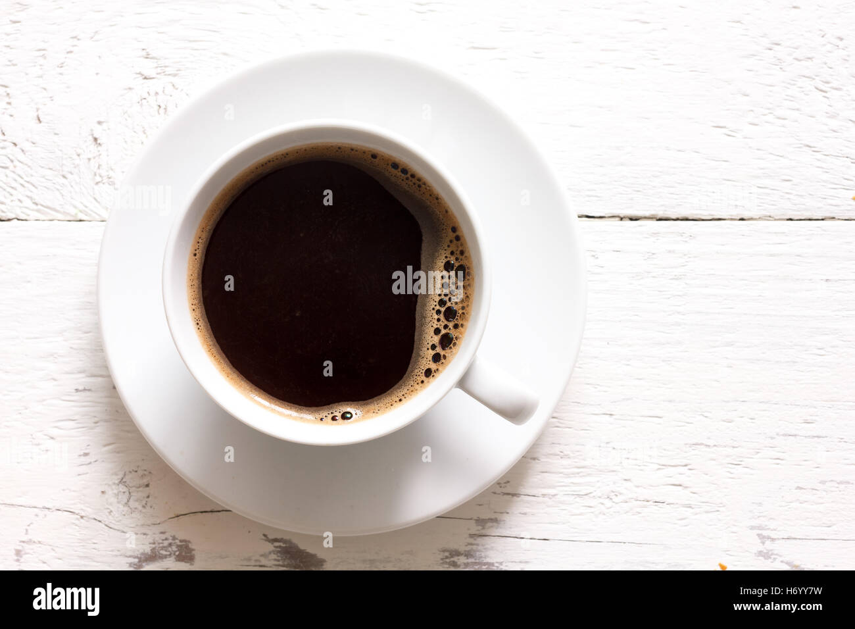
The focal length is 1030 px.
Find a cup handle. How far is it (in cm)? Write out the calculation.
Location: (499, 391)
Opposite edges: (466, 372), (533, 412)
Span in pixels = sqrt((533 - 466)^2 + (412 - 372)^2) = 78 px
True span: about 2.1 cm
Distance = focal length * true span / span in pixels = 1030 * 2.1 / 78 = 27.7 cm
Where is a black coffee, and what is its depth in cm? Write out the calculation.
Location: (332, 281)
Opposite edges: (193, 250), (467, 314)
Span in pixels = sqrt((467 - 193)^2 + (314 - 250)^2) = 281 px
True span: about 8.3 cm
Distance = focal length * true span / span in pixels = 1030 * 8.3 / 281 = 30.4 cm
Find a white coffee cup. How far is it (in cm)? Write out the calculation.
Location: (398, 415)
Opposite edges: (185, 204), (529, 415)
Span in pixels = sqrt((529 - 185)^2 + (415 - 204)^2) = 404 px
True span: about 11.0 cm
Distance = focal length * true span / span in pixels = 1030 * 11.0 / 404 = 28.0 cm
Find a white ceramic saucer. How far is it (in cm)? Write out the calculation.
Location: (458, 418)
Opposite edges: (194, 486), (502, 113)
Span in pixels = sqrt((502 - 194)^2 + (486 - 113)^2) = 484 px
True span: about 14.4 cm
Distance = focal length * true span / span in pixels = 1030 * 14.4 / 484 = 30.6 cm
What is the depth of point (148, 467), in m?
0.34
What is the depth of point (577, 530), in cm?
34.1
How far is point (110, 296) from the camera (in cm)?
30.2
